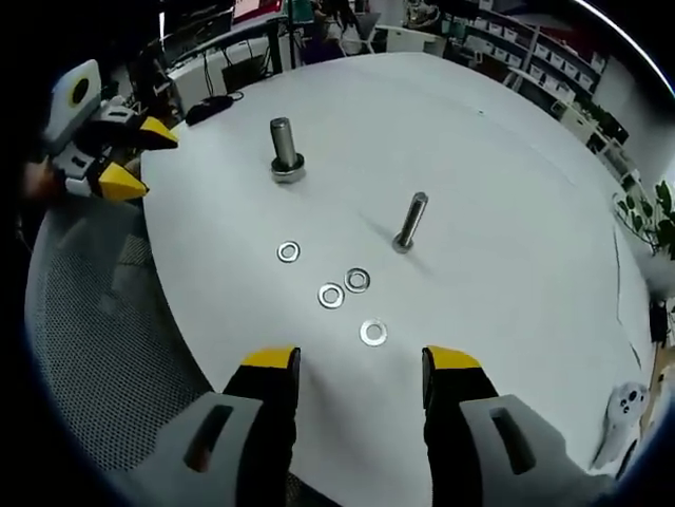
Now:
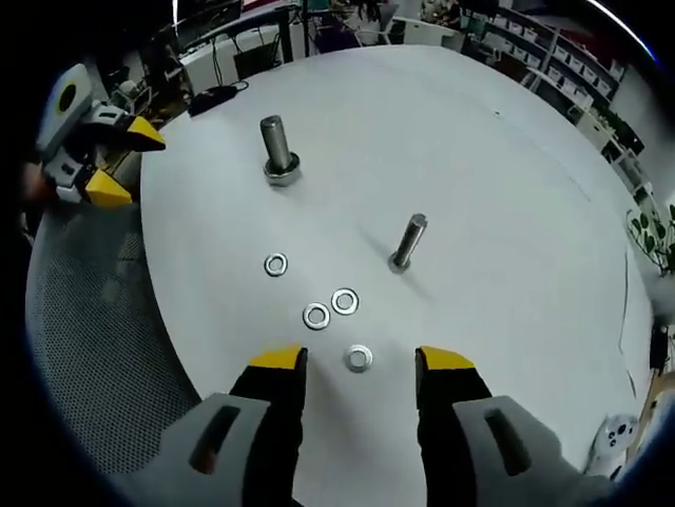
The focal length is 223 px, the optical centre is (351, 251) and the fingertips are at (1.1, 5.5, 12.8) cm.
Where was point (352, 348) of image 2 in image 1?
[367, 323]
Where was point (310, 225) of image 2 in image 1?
[318, 215]
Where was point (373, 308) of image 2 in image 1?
[383, 286]
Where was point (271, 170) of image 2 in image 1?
[278, 168]
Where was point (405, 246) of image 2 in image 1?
[409, 225]
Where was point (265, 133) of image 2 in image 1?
[274, 133]
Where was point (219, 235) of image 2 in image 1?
[230, 228]
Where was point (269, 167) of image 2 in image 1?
[276, 165]
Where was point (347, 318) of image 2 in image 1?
[360, 296]
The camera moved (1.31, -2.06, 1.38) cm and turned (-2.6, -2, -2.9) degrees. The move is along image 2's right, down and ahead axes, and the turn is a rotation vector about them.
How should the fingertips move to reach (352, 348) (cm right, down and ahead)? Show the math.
Match in image 1: (367, 323)
Lens distortion: too large to triangulate
Depth: about 14.1 cm
Right of the camera: about 0.1 cm
Down from the camera: about 6.5 cm
From the fingertips = (right, down, depth) - fingertips = (0.1, 6.5, 14.1) - (1.1, 5.5, 12.8) = (-1.0, 1.0, 1.3) cm
Between the fingers? maybe
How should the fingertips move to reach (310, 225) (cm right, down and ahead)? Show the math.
Match in image 1: (318, 215)
Lens distortion: small
With the camera's turn undone = (318, 215) rotated by (2.6, 2, 2.9) degrees = (328, 203)
Disparity in y = 203 - 225 = -22 px
Pixels from centre = 203 - 251 = -48 px
Depth = (focal length * move down - pixels from centre * move ahead) / disparity = (223 * (-2.06) - (-48) * 1.38) / (-22) = (-459.38 - (-66.24)) / (-22) = -393.14 / (-22) = 17.9 cm
Right of the camera: about -3.4 cm
Down from the camera: about -2.2 cm
From the fingertips = (right, down, depth) - fingertips = (-3.4, -2.2, 17.9) - (1.1, 5.5, 12.8) = (-4.5, -7.7, 5.1) cm
Between the fingers? no
